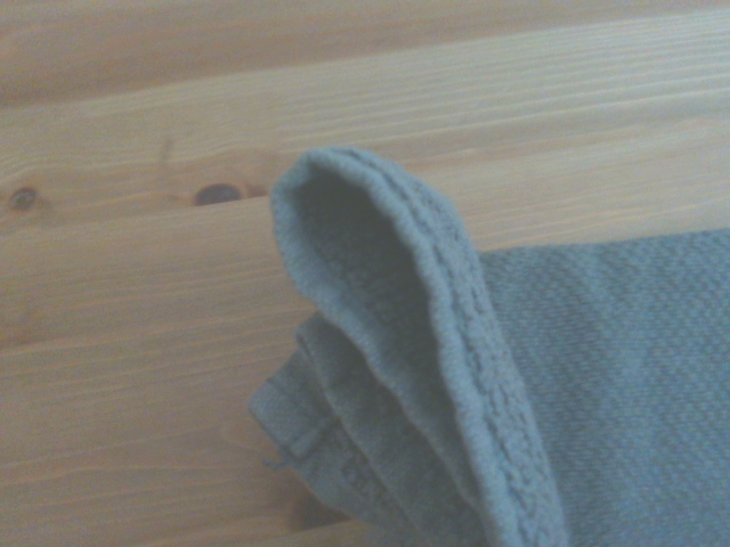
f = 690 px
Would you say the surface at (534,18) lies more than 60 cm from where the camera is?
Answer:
No
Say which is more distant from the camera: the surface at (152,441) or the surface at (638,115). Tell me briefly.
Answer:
I'd go with the surface at (638,115).
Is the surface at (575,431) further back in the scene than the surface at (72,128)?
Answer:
No
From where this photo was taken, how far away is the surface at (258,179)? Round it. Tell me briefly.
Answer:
30 cm or so.
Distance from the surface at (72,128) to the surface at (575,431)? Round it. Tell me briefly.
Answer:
~24 cm
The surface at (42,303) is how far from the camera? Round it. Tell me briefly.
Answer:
Roughly 28 cm from the viewpoint.
